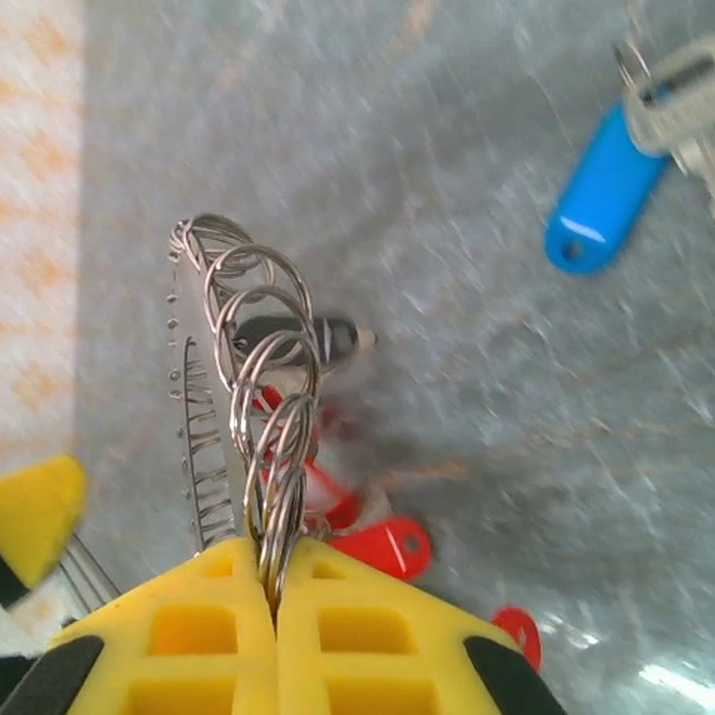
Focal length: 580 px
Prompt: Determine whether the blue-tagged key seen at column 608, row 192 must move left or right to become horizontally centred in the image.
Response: left

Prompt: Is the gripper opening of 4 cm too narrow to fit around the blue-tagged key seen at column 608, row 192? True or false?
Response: false

